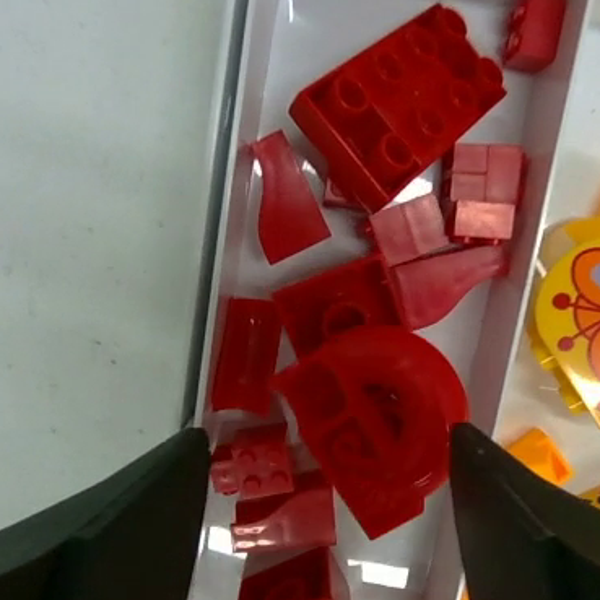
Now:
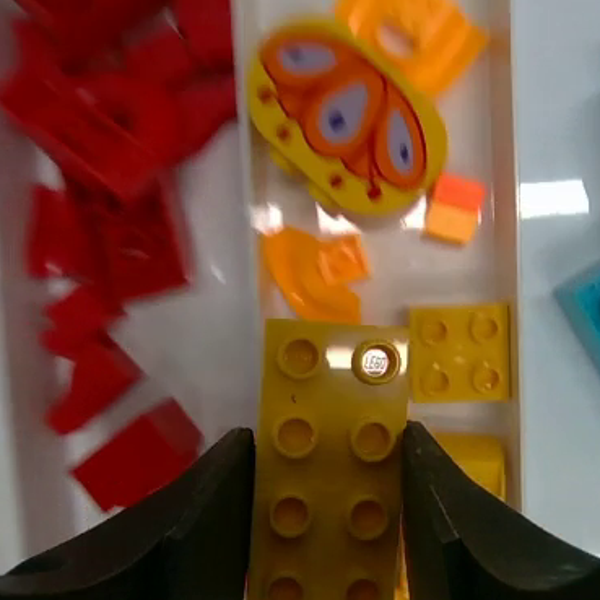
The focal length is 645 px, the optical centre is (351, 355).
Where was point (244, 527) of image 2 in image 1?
on the gripper
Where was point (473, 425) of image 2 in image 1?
out of view
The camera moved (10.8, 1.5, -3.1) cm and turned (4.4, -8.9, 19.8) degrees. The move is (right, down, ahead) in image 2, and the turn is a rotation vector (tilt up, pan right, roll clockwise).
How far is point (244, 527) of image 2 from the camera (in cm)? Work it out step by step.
Same point in image 1: it moves with the camera, so can't triangulate
Depth: about 12.3 cm
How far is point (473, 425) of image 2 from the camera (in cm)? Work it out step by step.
Same point in image 1: out of view, so can't triangulate
Depth: about 22.3 cm
